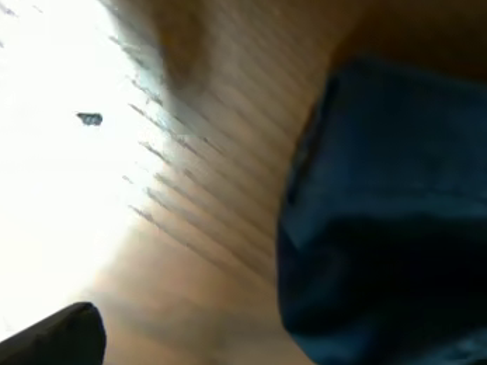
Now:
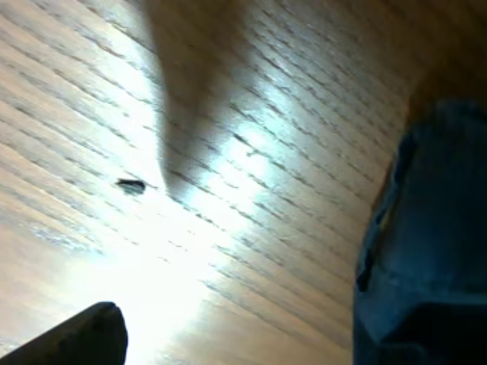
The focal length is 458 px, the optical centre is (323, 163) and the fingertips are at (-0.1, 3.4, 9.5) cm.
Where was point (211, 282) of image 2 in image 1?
[150, 215]
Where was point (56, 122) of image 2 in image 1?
[26, 54]
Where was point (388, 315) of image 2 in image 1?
[310, 223]
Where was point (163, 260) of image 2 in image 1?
[108, 193]
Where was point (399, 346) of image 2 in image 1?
[317, 249]
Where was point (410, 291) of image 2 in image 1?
[331, 201]
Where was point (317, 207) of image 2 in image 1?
[250, 141]
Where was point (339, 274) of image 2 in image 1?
[262, 202]
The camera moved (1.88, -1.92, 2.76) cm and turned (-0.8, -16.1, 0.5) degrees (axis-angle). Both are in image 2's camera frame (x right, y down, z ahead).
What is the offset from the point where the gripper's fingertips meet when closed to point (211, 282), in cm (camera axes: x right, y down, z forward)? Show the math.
In image 1: (150, 215)
Lens distortion: small
With the camera's turn undone = (150, 215) rotated by (0.8, 16.1, -0.5) degrees = (287, 206)
Parallax in x = 287 - 211 = 76 px
Pixels from centre = 287 - 323 = -36 px
Depth = (focal length × move right - pixels from centre × move ahead) / parallax = (458 × 1.88 - (-36) × 2.76) / 76 = (861.04 - (-99.36)) / 76 = 960.4 / 76 = 12.6 cm
Right of the camera = (x - centre x) × depth / focal length = (211 - 323) × 12.6 / 458 = -3.1 cm
Down from the camera = (y - centre y) × depth / focal length = (282 - 163) × 12.6 / 458 = 3.3 cm
From the fingertips = (right, down, depth) - fingertips = (-3.1, 3.3, 12.6) - (-0.1, 3.4, 9.5) = (-3.0, -0.1, 3.1) cm
Would the fingertips close on that exact spot? no
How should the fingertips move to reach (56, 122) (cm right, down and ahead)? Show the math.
In image 1: (26, 54)
Lens distortion: small
With the camera's turn undone = (26, 54) rotated by (0.8, 16.1, -0.5) degrees = (183, 63)
Parallax in x = 183 - 56 = 127 px
Pixels from centre = 183 - 323 = -140 px
Depth = (focal length × move right - pixels from centre × move ahead) / parallax = (458 × 1.88 - (-140) × 2.76) / 127 = (861.04 - (-386.4)) / 127 = 1247.44 / 127 = 9.8 cm
Right of the camera = (x - centre x) × depth / focal length = (56 - 323) × 9.8 / 458 = -5.7 cm
Down from the camera = (y - centre y) × depth / focal length = (122 - 163) × 9.8 / 458 = -0.9 cm
From the fingertips = (right, down, depth) - fingertips = (-5.7, -0.9, 9.8) - (-0.1, 3.4, 9.5) = (-5.6, -4.3, 0.3) cm
Would the fingertips close on that exact spot? no
